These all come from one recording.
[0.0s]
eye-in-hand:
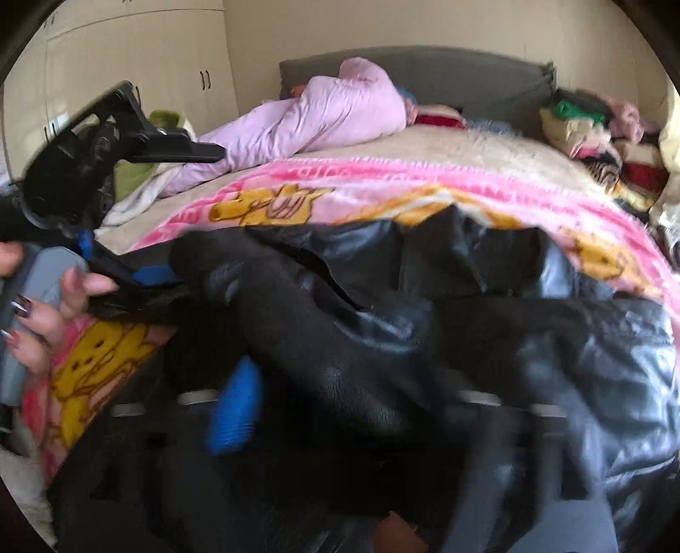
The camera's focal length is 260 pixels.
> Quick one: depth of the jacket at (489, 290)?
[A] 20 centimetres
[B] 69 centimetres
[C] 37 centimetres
[A] 20 centimetres
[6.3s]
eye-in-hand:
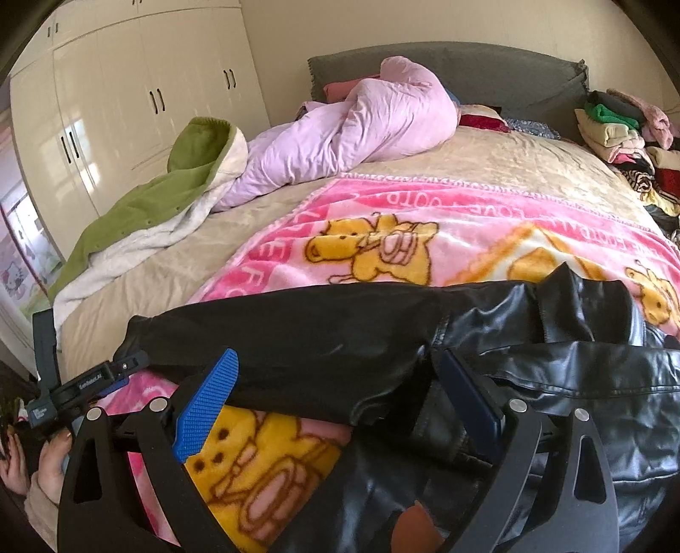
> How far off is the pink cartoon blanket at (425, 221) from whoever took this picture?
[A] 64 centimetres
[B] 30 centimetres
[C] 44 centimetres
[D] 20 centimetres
[C] 44 centimetres
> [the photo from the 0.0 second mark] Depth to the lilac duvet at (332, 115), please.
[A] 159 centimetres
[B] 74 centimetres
[B] 74 centimetres
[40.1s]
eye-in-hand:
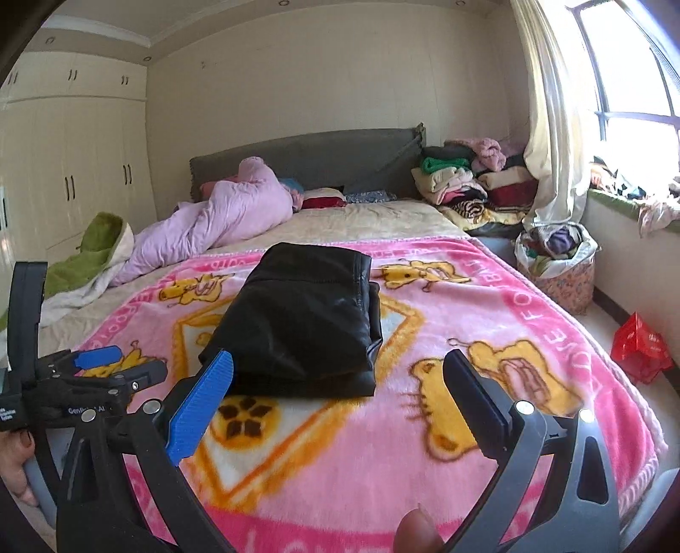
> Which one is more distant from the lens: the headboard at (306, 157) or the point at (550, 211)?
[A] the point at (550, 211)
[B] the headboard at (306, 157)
[B] the headboard at (306, 157)
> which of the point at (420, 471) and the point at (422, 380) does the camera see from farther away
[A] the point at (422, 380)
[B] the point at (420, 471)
[A] the point at (422, 380)
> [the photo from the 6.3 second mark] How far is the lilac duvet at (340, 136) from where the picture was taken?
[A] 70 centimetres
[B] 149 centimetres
[A] 70 centimetres
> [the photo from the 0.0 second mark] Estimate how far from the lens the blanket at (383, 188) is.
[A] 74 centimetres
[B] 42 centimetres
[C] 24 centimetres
[B] 42 centimetres
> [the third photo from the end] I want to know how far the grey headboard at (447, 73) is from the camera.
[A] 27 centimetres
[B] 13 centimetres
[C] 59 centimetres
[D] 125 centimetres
[D] 125 centimetres
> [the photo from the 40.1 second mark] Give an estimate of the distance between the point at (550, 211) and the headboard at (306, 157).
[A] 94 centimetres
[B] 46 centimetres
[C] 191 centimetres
[C] 191 centimetres
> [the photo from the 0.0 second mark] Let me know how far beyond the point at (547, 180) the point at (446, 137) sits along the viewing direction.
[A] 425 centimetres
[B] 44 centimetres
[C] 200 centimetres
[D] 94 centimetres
[B] 44 centimetres
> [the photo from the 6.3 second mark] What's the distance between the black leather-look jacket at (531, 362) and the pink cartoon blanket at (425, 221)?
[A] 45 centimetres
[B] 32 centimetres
[B] 32 centimetres
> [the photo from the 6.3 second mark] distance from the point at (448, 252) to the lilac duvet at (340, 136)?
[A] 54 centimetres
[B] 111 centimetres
[A] 54 centimetres
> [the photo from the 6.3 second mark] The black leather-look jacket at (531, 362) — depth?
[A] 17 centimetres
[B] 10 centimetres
[A] 17 centimetres
